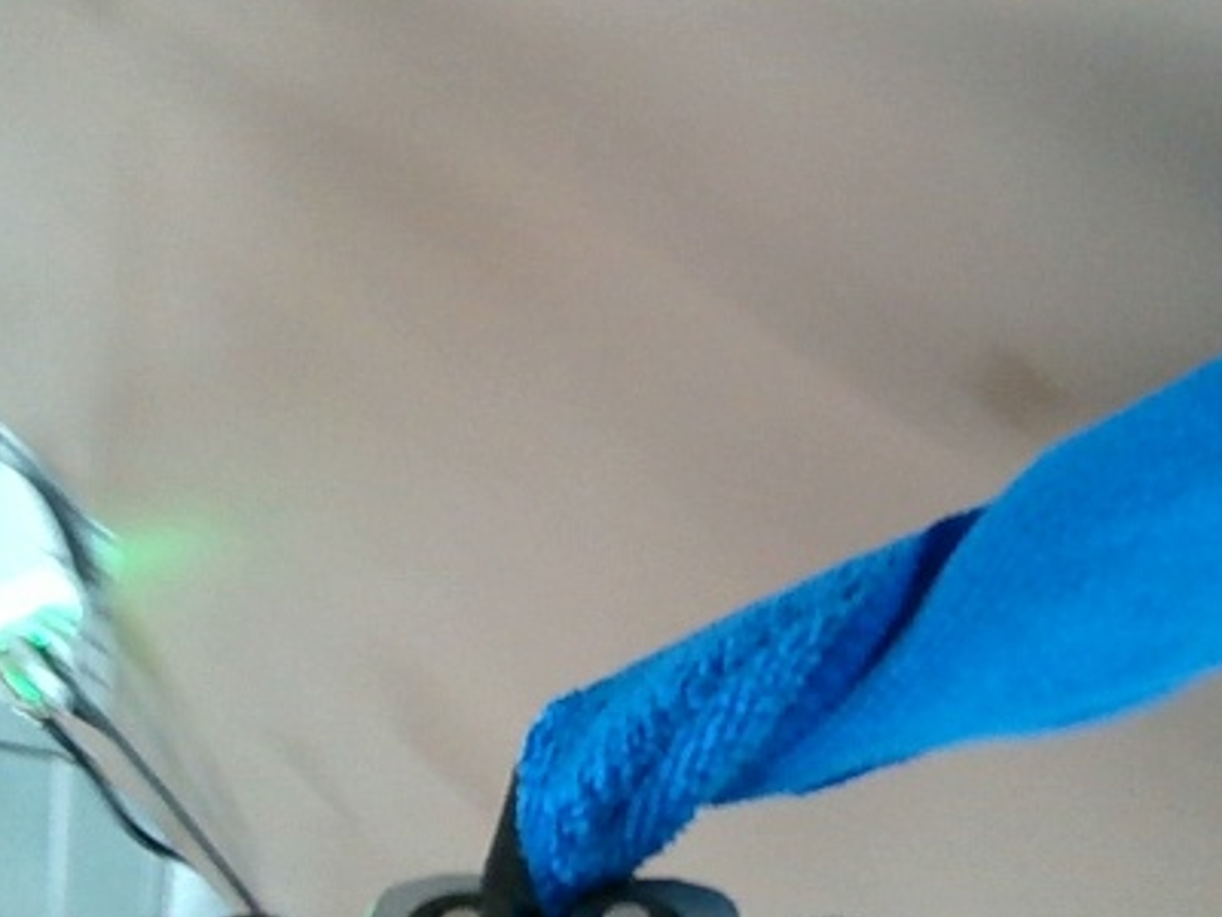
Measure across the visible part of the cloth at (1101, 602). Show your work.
True size ≈ 3.5 cm
Endpoints: (1048, 451), (1137, 704)
Apparent size = √((1137 − 1048)² + (704 − 451)²) = 268 px
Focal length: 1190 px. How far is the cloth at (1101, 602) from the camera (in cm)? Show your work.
Distance = focal length × true size ÷ apparent size = 1190 × 3.5 ÷ 268 = 15.5 cm
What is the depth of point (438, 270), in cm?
62.1
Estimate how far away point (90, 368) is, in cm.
87.4
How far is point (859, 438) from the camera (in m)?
0.495
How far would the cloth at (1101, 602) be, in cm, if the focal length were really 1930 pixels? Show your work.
Distance = focal length × true size ÷ apparent size = 1930 × 3.5 ÷ 268 = 25.2 cm
